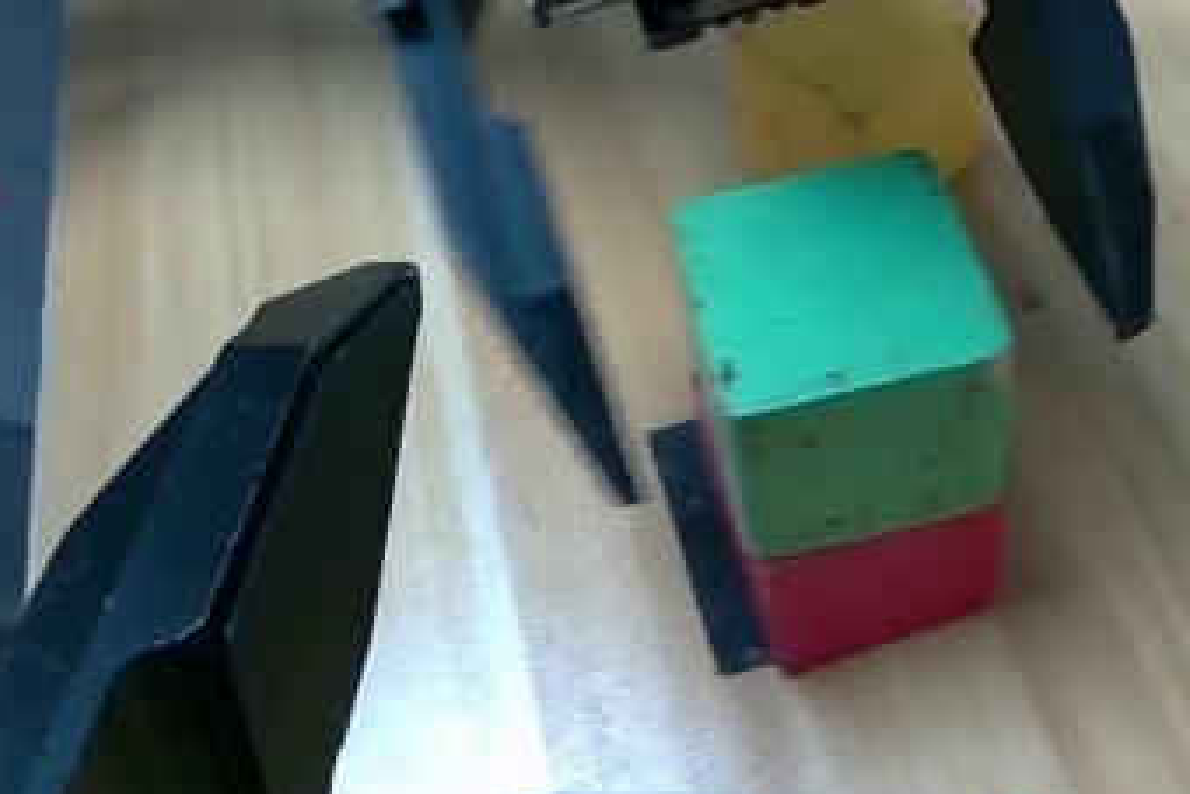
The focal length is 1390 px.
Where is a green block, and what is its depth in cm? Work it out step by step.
Location: (838, 323)
Edge pixels: (809, 172), (897, 525)
Apparent span = √((897 - 809)² + (525 - 172)²) = 364 px
Actual span ≈ 5.5 cm
Distance from the camera = focal length × actual span / apparent span = 1390 × 5.5 / 364 = 21.0 cm
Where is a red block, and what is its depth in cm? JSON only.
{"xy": [876, 578], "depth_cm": 21.9}
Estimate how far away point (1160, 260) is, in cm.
28.3
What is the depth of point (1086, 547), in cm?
24.2
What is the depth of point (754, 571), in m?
0.218
